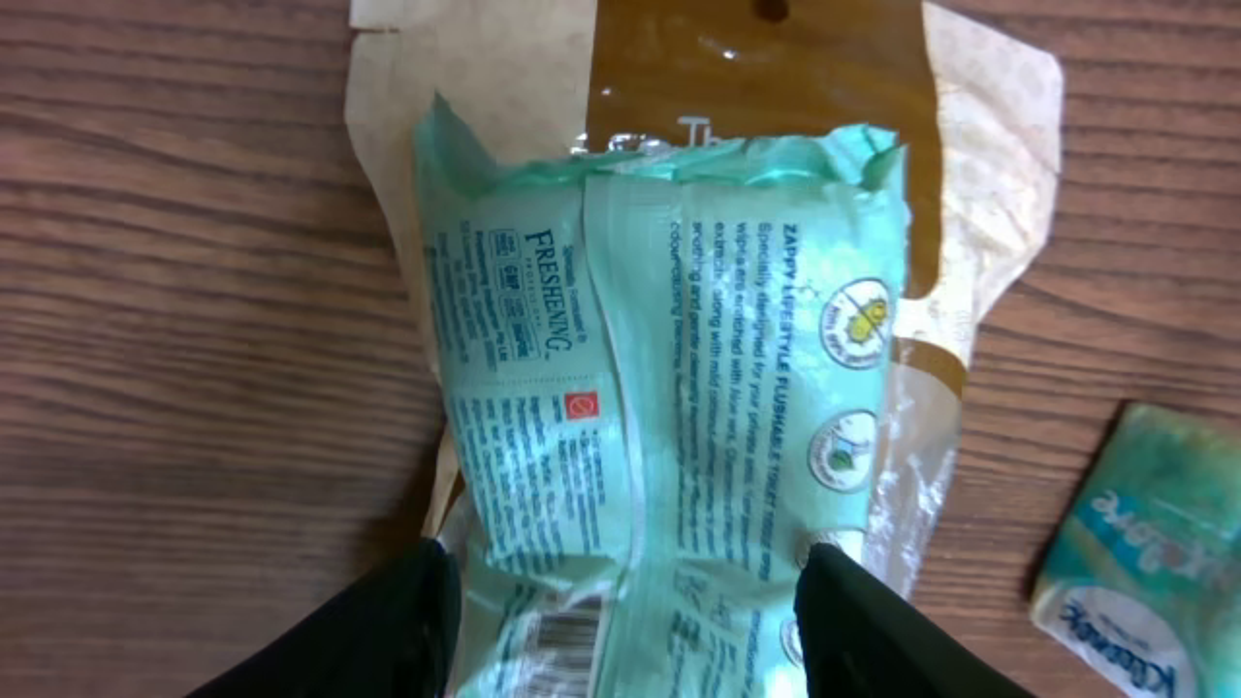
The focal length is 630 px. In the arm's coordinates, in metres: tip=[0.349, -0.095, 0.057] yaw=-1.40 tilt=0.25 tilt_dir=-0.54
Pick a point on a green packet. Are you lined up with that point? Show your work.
Green packet: pixel (666, 284)
Spot straight below the gripper: (601, 517)
Gap right in the picture ≈ 0.006 m
Gap up in the picture ≈ 0.044 m
Picture right, in the arm's axes = (cos(yaw), sin(yaw)) = (cos(-1.40), sin(-1.40)) = (0.170, -0.985)
Picture up, in the arm's axes = (-sin(yaw), cos(yaw)) = (0.985, 0.170)
Move = gap right × picture right + gap up × picture up = 0.006 × (0.170, -0.985) + 0.044 × (0.985, 0.170) = (0.044, 0.002) m
Target = tip + move = (0.349, -0.095) + (0.044, 0.002) = (0.393, -0.093) m
Distance to move = √(0.044² + 0.002²) = 0.044 m
Lined up (within 0.02 m)? 0.044 ≥ 0.02, so no
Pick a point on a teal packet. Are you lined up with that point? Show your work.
Teal packet: pixel (1139, 578)
Spot straight below the gripper: (601, 517)
Gap right in the picture ≈ 0.150 m
Gap up in the picture ≈ -0.046 m
Picture right, in the arm's axes = (cos(yaw), sin(yaw)) = (cos(-1.40), sin(-1.40)) = (0.170, -0.985)
Picture up, in the arm's axes = (-sin(yaw), cos(yaw)) = (0.985, 0.170)
Move = gap right × picture right + gap up × picture up = 0.150 × (0.170, -0.985) + (-0.046) × (0.985, 0.170) = (-0.020, -0.156) m
Target = tip + move = (0.349, -0.095) + (-0.020, -0.156) = (0.329, -0.251) m
Distance to move = √((-0.020)² + (-0.156)²) = 0.157 m
Lined up (within 0.02 m)? 0.157 ≥ 0.02, so no
